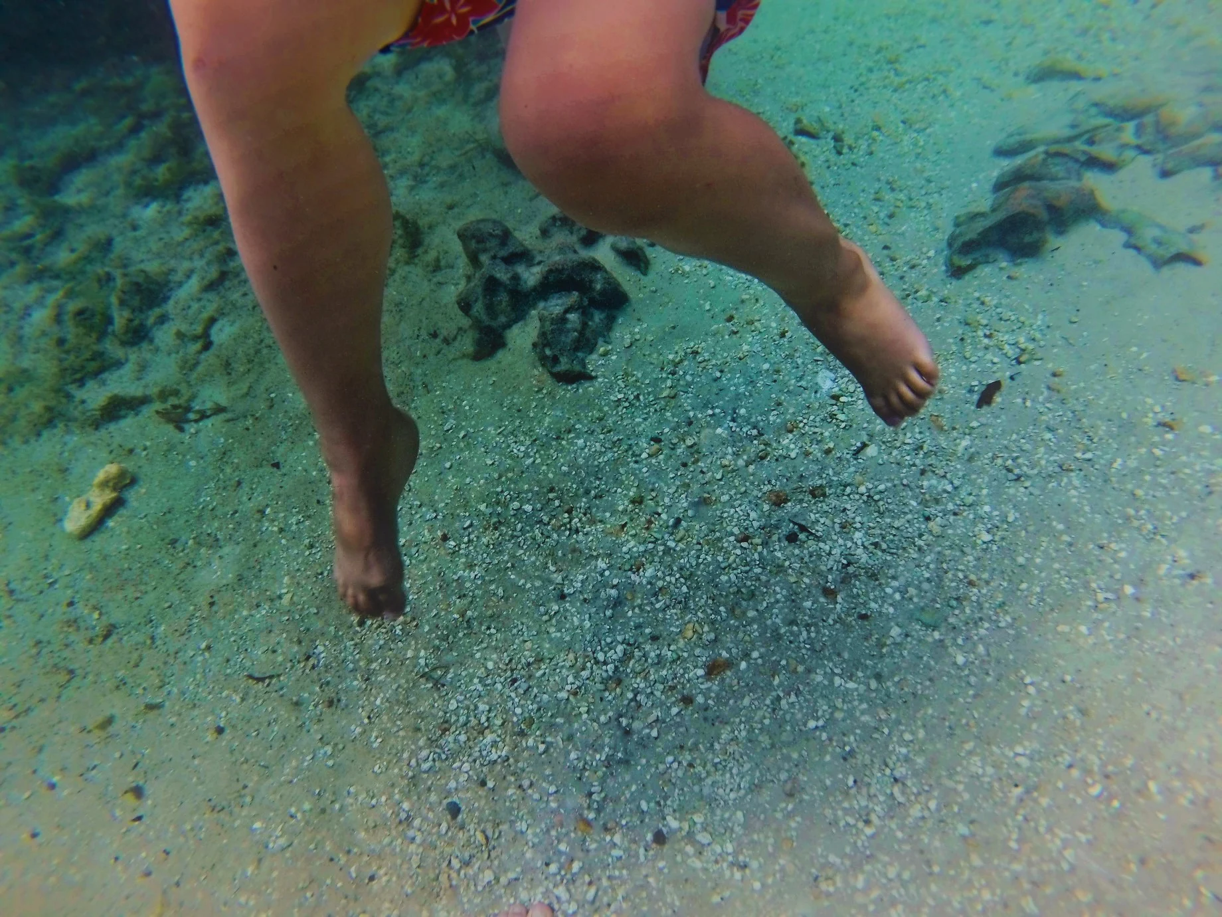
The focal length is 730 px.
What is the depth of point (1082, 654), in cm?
64.4
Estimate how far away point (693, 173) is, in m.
0.518
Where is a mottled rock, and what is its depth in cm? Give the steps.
Location: (539, 286)
Edge pixels: (458, 236), (604, 334)
Apparent size = sqrt((604 - 458)^2 + (334 - 236)^2) = 176 px
True size: about 25.0 cm
Depth = focal length * true size / apparent size = 730 * 25.0 / 176 = 103.7 cm
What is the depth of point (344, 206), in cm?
51.3
